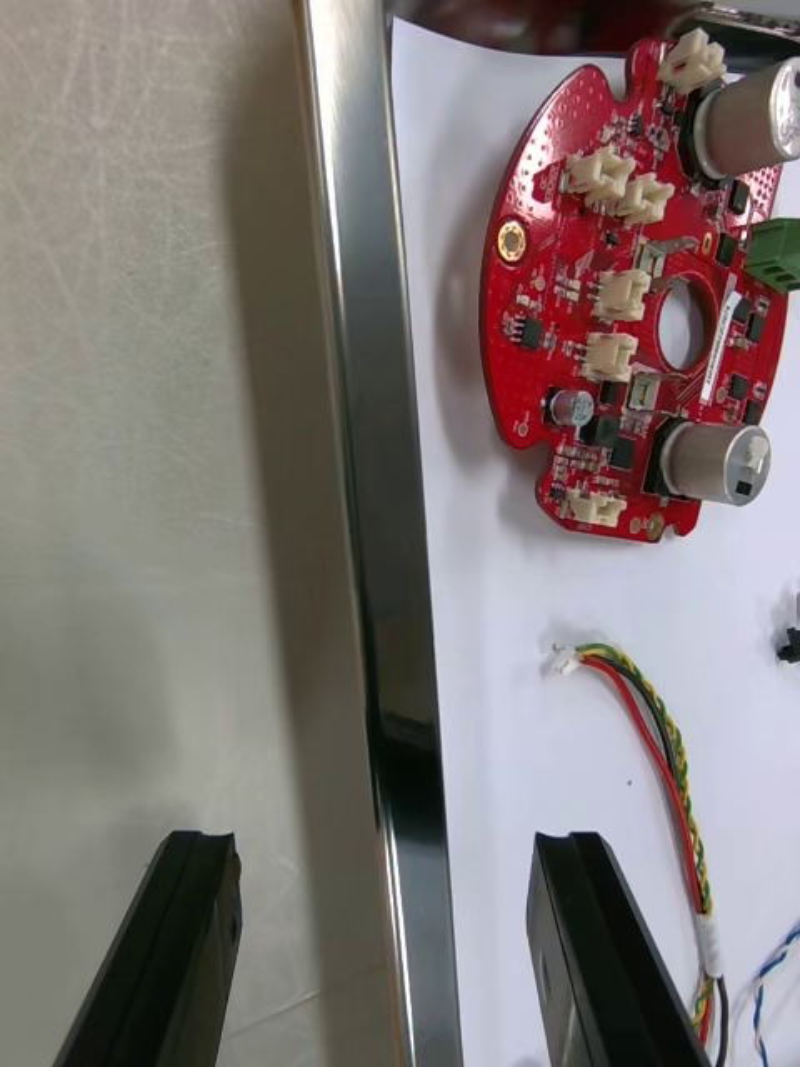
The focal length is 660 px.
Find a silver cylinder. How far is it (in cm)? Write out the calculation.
Pixel: (720, 464)
Opposite edges: (660, 462), (768, 465)
Span in the image = √((768 − 660)² + (465 − 462)²) = 108 px
True span ≈ 2.1 cm
Depth = focal length × true span ÷ span in the image = 660 × 2.1 ÷ 108 = 12.8 cm
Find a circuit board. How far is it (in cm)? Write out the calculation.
Pixel: (524, 302)
Opposite edges: (599, 533), (669, 46)
Span in the image = √((669 − 599)² + (533 − 46)²) = 492 px
True span ≈ 9.3 cm
Depth = focal length × true span ÷ span in the image = 660 × 9.3 ÷ 492 = 12.5 cm
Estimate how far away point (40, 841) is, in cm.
11.1
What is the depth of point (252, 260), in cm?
10.9
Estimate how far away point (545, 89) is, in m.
0.125
